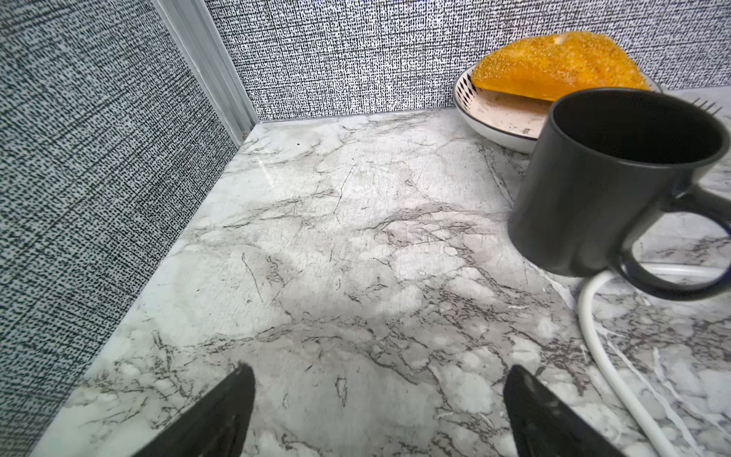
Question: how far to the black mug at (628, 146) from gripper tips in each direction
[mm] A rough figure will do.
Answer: 172 millimeters to the right / 59 millimeters up / 117 millimeters forward

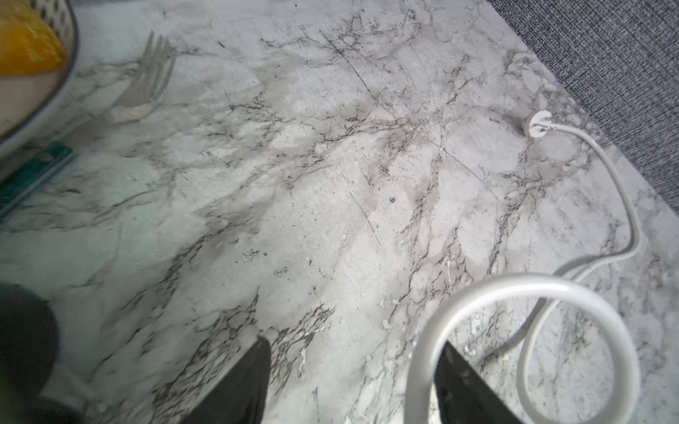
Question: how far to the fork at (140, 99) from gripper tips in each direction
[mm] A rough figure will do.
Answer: 163 millimeters to the left / 81 millimeters up / 143 millimeters forward

